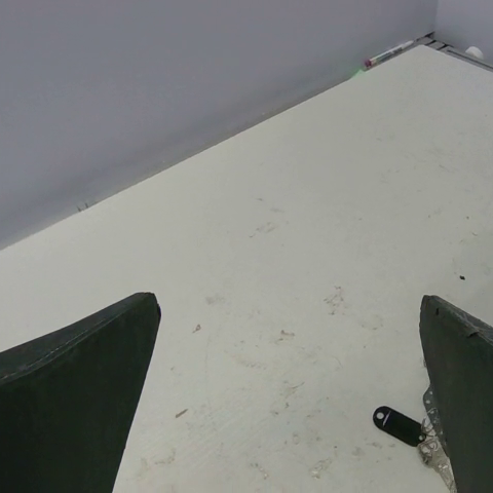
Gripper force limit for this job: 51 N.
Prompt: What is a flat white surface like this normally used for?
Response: Putting things on

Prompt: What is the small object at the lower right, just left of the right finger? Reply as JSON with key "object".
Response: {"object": "black tag"}

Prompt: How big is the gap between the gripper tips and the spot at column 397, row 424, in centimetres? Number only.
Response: 29.1

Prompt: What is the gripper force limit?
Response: The gripper force limit is 51 N.

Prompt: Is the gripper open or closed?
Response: The gripper is open.

